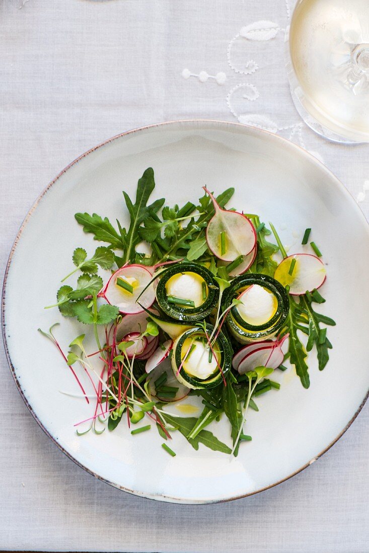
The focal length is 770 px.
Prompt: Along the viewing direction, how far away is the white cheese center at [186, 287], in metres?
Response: 0.479

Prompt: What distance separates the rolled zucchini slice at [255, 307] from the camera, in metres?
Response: 0.479

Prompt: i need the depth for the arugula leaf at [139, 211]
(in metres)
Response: 0.492

